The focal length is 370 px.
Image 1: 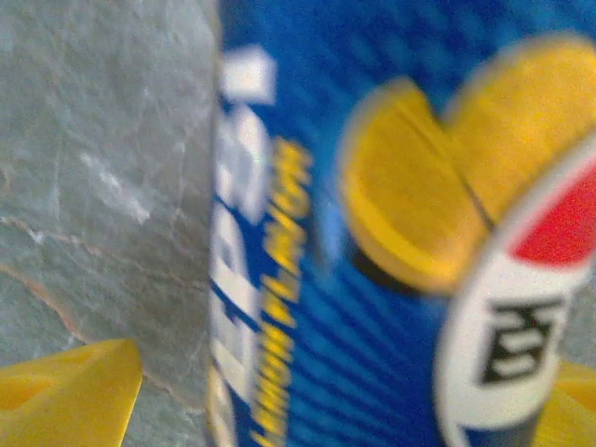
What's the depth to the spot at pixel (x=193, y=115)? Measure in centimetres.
8.7 centimetres
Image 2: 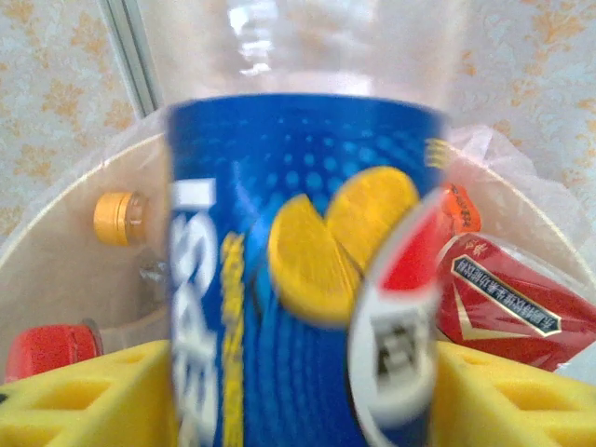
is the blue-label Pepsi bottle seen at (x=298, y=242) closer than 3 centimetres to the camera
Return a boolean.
False
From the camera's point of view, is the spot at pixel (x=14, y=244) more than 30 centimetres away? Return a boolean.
False
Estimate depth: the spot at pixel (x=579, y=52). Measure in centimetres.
27.0 centimetres
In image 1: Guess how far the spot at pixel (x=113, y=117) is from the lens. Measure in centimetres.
8.8 centimetres
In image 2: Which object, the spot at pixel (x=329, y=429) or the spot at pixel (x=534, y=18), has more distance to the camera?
The spot at pixel (x=534, y=18)
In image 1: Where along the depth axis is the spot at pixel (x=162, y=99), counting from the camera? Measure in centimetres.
8.6 centimetres
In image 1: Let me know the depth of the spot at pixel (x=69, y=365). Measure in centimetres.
7.5 centimetres
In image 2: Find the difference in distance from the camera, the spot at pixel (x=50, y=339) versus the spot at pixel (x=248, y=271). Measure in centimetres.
4.2 centimetres
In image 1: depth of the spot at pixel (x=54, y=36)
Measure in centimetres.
8.3 centimetres
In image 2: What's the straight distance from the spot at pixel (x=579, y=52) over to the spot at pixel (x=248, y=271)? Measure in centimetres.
32.8 centimetres
